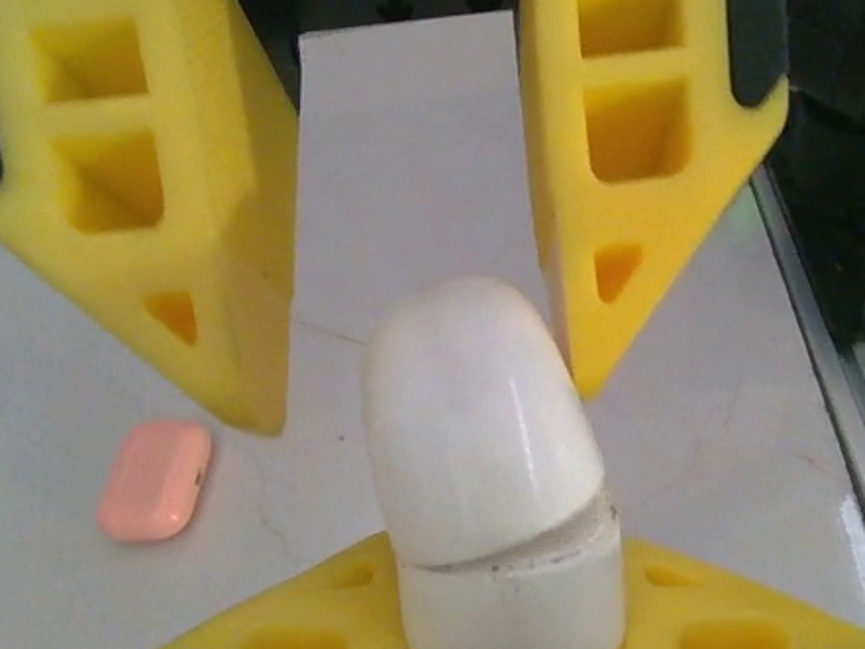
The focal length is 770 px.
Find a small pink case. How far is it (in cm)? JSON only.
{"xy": [152, 489], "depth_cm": 35.4}
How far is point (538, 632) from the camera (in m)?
0.061
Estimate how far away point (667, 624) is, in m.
0.069
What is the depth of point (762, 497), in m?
0.332
